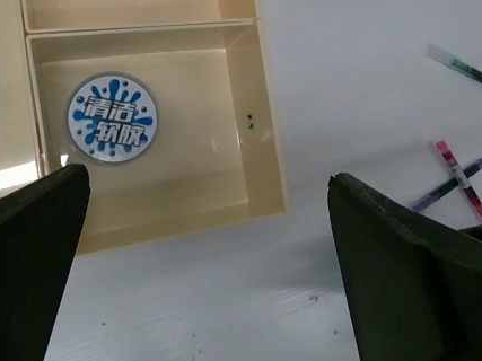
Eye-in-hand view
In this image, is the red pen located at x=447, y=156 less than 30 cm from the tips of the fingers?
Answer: No
